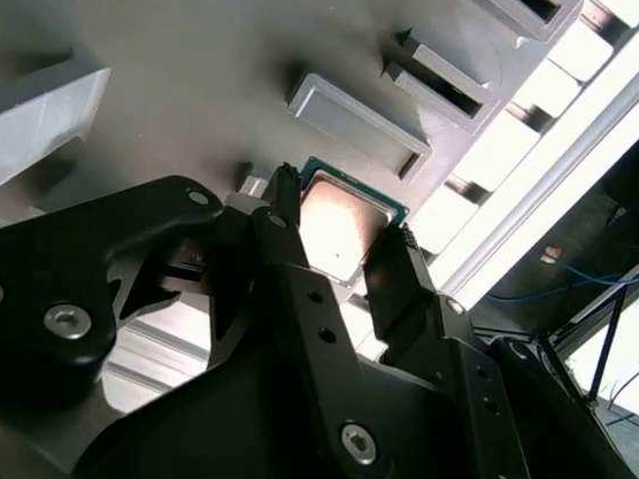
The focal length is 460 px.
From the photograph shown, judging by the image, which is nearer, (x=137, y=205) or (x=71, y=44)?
(x=137, y=205)

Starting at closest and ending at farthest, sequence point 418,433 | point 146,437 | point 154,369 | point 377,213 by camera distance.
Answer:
point 146,437 → point 418,433 → point 377,213 → point 154,369

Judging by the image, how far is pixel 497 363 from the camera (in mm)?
110

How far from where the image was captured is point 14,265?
0.222ft

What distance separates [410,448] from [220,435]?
3.2 centimetres

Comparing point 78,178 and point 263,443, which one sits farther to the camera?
point 78,178

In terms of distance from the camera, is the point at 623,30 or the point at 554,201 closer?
the point at 623,30

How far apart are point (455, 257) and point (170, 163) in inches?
5.62

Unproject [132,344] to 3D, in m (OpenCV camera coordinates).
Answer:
(-0.108, 0.061, 0.259)

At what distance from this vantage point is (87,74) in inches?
6.59

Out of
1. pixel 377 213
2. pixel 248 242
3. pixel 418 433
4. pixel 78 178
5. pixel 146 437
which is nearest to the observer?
pixel 146 437

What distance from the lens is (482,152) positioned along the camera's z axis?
201mm

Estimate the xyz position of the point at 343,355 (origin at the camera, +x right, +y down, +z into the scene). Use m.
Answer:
(0.004, 0.020, 0.078)

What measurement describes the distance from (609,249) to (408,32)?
4.090 feet

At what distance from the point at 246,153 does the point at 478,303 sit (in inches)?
48.98

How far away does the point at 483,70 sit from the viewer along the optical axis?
0.580 ft

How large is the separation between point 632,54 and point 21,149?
0.739ft

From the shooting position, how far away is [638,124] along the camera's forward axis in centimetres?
19.4

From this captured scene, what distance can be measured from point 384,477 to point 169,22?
16.9cm

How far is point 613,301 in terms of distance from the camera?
109.9cm

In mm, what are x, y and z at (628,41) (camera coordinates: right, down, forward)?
(119, -76, 178)

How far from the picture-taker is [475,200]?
0.703 ft

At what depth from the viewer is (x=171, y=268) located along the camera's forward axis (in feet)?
0.342
